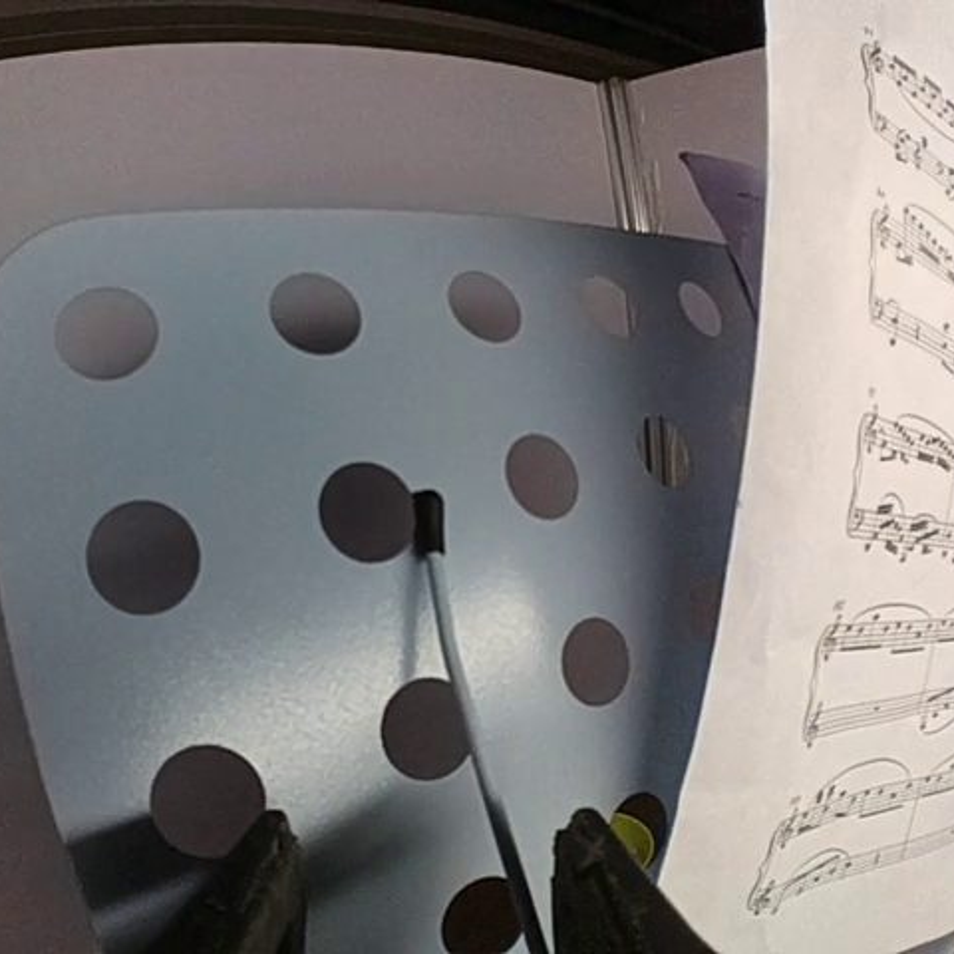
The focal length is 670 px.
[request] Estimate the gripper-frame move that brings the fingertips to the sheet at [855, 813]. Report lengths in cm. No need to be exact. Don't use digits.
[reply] Eleven centimetres to the right, four centimetres down, two centimetres forward
